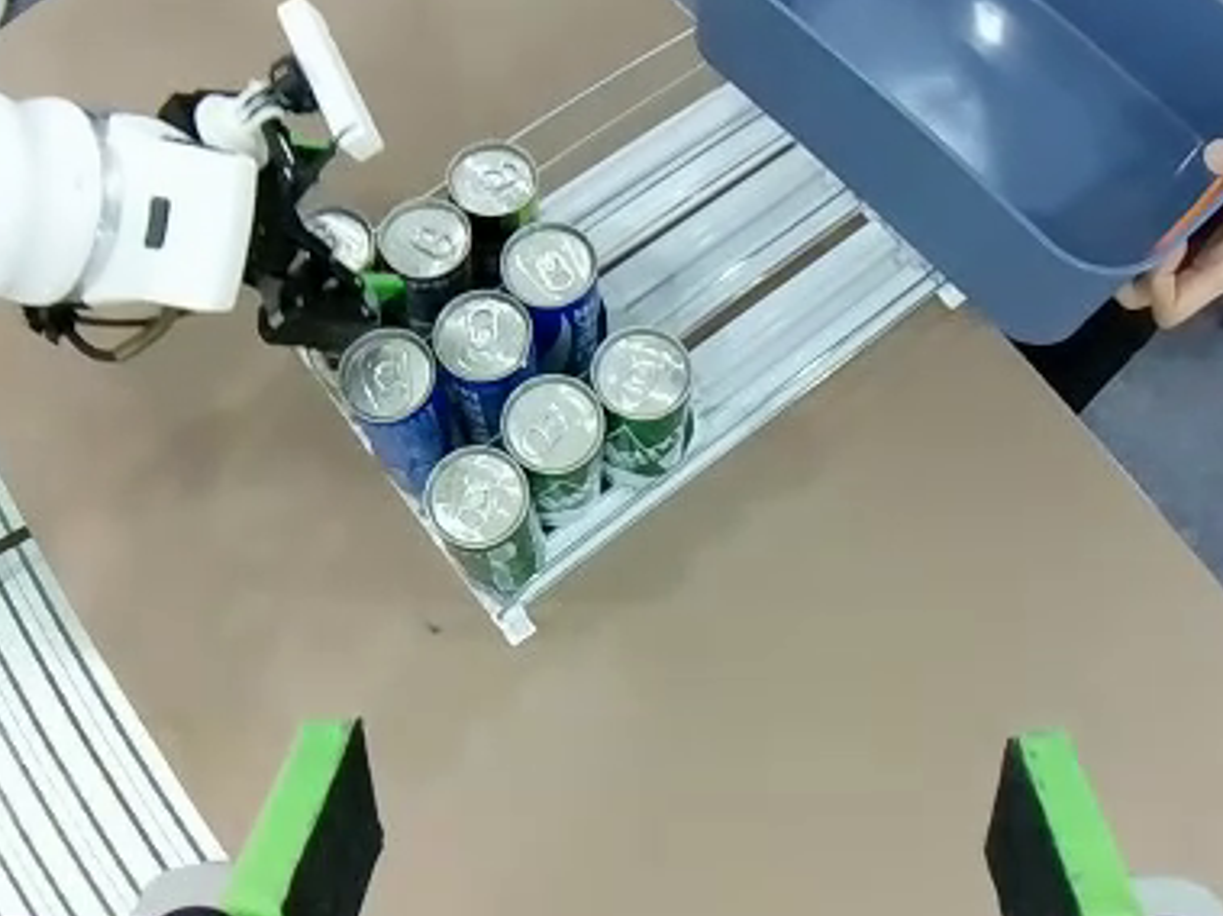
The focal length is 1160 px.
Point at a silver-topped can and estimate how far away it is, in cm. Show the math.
Location: (475, 501)
Opposite edges: (445, 543), (529, 502)
Size in pixels = √((529 − 445)² + (543 − 502)²) = 93 px
True size ≈ 4.6 cm
Depth = focal length × true size / size in pixels = 1160 × 4.6 / 93 = 57.4 cm
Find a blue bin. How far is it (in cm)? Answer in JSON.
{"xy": [947, 17], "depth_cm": 62.3}
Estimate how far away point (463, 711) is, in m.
0.670
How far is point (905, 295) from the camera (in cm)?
75.3
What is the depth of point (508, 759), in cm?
66.2
